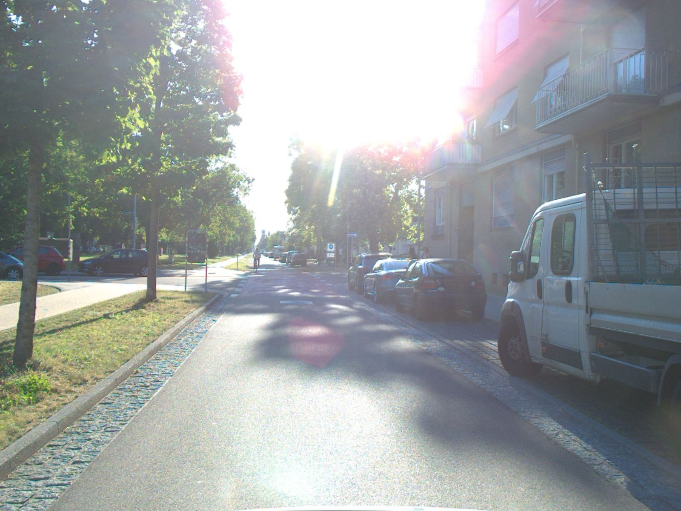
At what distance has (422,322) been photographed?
15.8 m

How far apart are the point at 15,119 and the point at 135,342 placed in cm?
491

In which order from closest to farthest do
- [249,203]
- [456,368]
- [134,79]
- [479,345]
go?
[134,79] < [456,368] < [479,345] < [249,203]

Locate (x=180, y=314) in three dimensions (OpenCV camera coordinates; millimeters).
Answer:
(-3647, 1272, 15645)

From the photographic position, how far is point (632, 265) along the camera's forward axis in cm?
678

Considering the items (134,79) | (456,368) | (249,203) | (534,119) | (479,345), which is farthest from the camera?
(249,203)

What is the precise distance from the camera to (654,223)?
6.77 metres

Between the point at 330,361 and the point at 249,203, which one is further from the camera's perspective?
the point at 249,203

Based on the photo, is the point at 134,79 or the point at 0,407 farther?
the point at 134,79

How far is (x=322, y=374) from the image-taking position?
28.2 ft

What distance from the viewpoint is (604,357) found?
6.52 meters

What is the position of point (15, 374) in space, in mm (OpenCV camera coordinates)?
(-3609, 1260, 7602)

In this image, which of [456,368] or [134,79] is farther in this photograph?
[456,368]

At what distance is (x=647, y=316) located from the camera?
569cm

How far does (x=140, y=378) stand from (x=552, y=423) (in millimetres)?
4813

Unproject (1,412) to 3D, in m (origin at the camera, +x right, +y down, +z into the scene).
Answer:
(-3.08, 1.36, 6.21)

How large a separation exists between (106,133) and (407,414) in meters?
4.15

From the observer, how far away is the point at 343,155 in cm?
5646

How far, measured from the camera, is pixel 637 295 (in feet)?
19.2

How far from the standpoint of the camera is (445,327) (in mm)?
14625

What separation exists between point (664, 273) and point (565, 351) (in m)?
1.37

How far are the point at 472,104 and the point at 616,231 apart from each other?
22759 millimetres

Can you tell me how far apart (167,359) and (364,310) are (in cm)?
945
